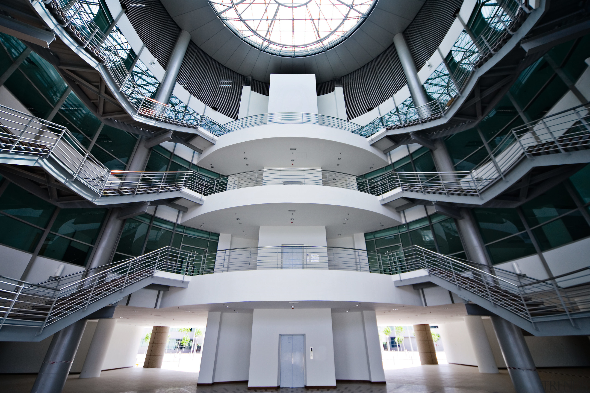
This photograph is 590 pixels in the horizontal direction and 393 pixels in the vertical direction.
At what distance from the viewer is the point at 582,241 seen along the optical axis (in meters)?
8.71

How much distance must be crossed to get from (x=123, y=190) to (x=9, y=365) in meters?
11.8

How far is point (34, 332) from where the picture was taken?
751 cm

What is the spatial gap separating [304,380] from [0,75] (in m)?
16.4

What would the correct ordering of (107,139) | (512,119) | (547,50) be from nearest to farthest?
(547,50) → (512,119) → (107,139)

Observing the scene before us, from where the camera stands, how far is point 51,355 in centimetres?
954

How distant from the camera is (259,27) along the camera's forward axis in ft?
76.3

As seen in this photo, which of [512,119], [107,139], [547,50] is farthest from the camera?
[107,139]

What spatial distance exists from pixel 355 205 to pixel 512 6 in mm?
10019

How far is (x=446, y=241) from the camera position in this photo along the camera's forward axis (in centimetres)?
1365

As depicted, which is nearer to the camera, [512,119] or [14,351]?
[512,119]

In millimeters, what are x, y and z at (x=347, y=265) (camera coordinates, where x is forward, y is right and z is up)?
(15414, 3013, -3929)

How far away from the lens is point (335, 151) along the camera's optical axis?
1708cm

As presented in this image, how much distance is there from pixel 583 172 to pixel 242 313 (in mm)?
15633

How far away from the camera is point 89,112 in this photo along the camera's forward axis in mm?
12578

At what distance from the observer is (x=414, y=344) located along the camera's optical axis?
52.1m

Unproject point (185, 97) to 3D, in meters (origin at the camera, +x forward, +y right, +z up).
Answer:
(19.08, -7.78, 7.03)

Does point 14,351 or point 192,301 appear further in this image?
point 14,351

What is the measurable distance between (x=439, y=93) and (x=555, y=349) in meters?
15.9

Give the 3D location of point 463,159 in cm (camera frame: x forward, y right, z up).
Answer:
(1378, 860, 190)

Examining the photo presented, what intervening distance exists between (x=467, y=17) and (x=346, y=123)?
947 cm

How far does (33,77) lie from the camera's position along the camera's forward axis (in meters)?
10.0

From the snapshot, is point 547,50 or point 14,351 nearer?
point 547,50
